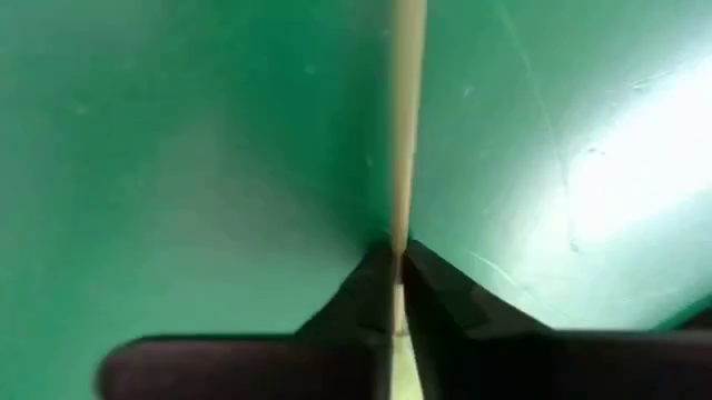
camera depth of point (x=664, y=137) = 10.5 cm
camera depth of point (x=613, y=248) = 13.9 cm
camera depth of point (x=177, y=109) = 6.9 cm
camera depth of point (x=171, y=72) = 6.5 cm
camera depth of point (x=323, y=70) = 7.1 cm
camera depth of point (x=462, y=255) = 11.9 cm
